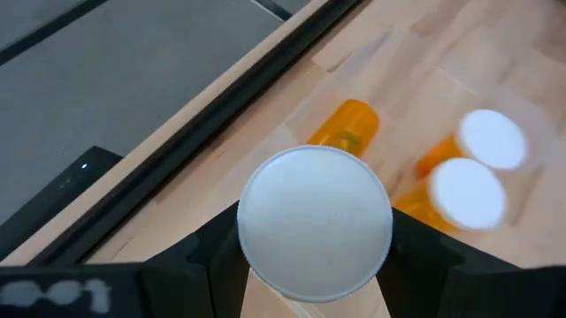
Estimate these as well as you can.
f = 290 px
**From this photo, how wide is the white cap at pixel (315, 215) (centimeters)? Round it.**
4 centimeters

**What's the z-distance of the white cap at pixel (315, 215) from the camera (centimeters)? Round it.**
8 centimeters

